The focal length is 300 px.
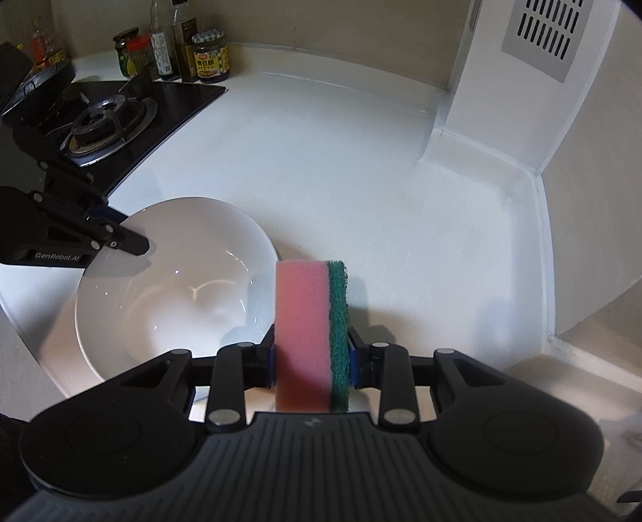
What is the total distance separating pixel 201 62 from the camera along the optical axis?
44.0 cm

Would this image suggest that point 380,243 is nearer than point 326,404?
No

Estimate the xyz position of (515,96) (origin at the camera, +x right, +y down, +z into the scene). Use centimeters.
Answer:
(23.1, -18.4, 24.1)

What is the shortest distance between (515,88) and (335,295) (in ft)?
1.051

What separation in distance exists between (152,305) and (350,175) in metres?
0.257

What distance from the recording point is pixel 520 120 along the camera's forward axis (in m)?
0.260

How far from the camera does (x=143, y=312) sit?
0.678 ft

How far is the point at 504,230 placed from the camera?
312mm

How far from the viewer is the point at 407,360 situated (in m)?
0.083

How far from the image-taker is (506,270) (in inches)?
11.05

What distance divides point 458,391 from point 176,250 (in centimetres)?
22.2

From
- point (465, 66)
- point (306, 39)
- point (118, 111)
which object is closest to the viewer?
point (465, 66)

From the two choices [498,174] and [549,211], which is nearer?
[549,211]

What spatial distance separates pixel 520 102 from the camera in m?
0.244

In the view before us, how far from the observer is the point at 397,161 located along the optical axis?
1.195ft

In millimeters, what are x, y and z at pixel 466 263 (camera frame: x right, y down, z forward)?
(164, 5, 284)

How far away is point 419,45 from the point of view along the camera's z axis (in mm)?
359

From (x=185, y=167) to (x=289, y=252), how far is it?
0.191 metres

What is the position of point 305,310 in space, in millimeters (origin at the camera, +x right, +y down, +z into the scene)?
(-2, 21, 117)

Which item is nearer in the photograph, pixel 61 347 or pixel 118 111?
pixel 61 347

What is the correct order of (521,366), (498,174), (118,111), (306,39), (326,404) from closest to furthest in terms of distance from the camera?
(326,404) < (521,366) < (498,174) < (118,111) < (306,39)

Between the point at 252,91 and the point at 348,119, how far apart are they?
18.5 cm

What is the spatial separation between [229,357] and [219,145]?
0.354 meters
